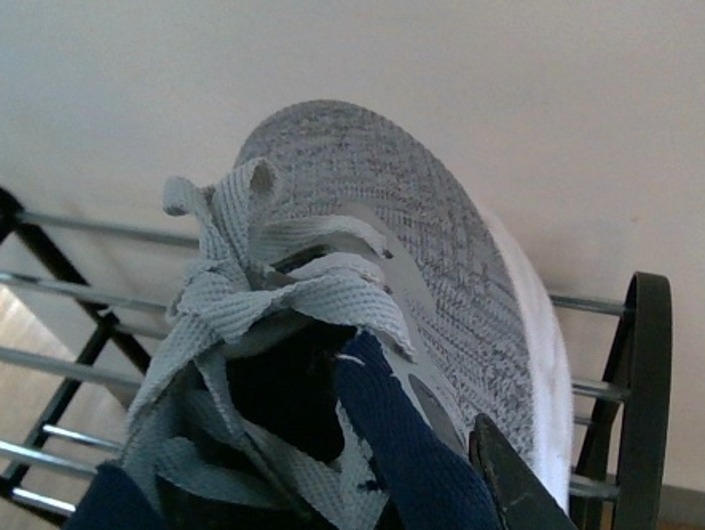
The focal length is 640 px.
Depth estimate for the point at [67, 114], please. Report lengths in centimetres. About 45.3 centimetres
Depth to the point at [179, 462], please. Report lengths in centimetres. About 10.8 centimetres
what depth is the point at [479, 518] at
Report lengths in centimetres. About 6.7 centimetres
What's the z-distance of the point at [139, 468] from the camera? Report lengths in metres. About 0.105 metres
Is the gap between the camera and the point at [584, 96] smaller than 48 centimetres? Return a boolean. True
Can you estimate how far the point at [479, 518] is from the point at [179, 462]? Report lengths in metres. About 0.060 metres
